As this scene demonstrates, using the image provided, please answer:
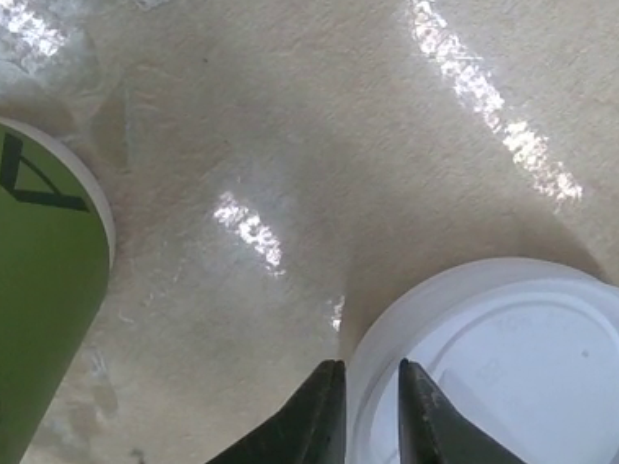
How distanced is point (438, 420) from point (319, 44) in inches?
4.05

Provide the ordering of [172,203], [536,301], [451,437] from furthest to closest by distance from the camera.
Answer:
[172,203], [536,301], [451,437]

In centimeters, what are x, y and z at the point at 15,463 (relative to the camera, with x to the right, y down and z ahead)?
(-5.0, 3.9, 11.0)

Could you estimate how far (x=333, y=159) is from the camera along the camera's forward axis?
17.5cm

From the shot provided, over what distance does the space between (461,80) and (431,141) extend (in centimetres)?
1.7

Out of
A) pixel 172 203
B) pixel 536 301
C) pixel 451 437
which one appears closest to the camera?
pixel 451 437

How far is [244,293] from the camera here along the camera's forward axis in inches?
7.44

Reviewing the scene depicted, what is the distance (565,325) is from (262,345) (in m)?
0.088

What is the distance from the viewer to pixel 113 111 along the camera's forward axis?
0.174m

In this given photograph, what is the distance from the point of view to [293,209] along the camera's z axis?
7.09 inches

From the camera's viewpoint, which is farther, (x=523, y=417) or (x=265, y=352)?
(x=265, y=352)

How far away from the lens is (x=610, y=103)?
0.165m

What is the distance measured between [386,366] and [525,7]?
3.77 inches

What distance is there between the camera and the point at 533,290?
0.512 feet

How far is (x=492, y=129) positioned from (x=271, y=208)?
6.3cm

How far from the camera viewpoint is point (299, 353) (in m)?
0.195

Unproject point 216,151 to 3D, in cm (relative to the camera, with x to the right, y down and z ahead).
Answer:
(-2.4, -2.1, 17.6)

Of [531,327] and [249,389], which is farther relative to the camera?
[249,389]

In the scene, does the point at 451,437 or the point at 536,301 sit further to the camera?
the point at 536,301

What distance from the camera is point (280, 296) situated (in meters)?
0.189

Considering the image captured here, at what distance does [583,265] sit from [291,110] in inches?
3.70

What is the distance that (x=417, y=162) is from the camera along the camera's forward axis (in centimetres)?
17.4

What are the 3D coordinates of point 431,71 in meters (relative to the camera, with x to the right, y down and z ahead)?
(0.031, -0.041, 0.166)
